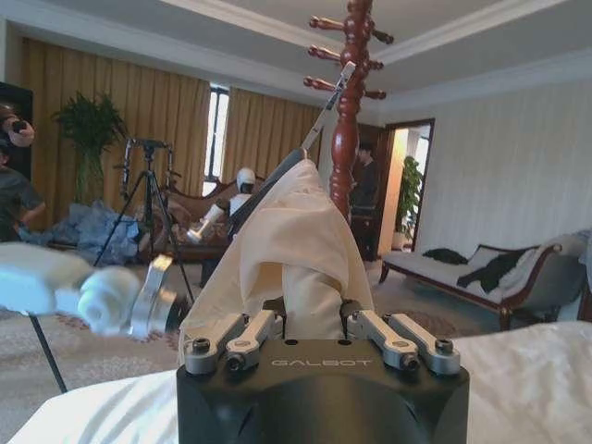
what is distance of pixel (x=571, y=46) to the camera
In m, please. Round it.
approx. 3.1 metres
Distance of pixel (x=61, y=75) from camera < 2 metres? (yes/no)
no
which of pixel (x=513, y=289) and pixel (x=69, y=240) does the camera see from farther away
pixel (x=69, y=240)
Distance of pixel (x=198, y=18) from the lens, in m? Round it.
approx. 3.5 metres
